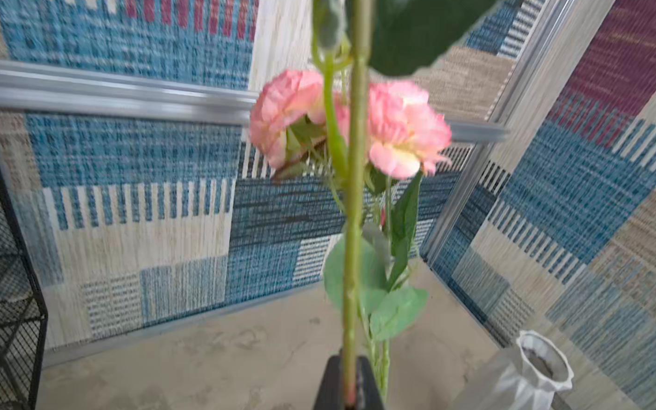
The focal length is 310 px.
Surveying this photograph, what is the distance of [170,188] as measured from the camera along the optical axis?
0.451 metres

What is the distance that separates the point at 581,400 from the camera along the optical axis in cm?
59.9

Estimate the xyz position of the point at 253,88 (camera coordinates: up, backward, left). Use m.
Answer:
(0.143, -0.415, 0.095)

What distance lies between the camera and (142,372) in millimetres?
490

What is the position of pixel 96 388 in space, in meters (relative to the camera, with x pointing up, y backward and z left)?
(-0.235, -0.462, 0.313)

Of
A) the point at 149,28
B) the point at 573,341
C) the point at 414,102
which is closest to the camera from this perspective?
the point at 414,102

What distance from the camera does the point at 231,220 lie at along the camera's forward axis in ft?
1.738

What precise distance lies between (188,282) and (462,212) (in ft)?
2.139

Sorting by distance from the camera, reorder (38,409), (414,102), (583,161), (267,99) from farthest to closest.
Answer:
(583,161)
(38,409)
(267,99)
(414,102)

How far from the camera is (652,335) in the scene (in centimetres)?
49.5

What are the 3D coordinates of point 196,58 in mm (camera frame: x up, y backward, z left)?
(156, -365, 148)

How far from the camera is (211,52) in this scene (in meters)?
0.368

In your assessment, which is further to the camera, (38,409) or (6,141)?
(38,409)

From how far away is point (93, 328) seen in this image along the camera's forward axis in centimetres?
51.5

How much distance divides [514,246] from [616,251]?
7.42 inches

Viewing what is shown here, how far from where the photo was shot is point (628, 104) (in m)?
0.489

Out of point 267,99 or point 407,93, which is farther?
point 267,99

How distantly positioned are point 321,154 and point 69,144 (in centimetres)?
30.5

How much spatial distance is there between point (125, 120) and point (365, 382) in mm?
402

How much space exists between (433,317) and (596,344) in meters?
0.309

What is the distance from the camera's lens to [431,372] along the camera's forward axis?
0.596 metres

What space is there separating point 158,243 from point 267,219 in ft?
0.544

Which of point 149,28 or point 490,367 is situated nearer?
point 149,28
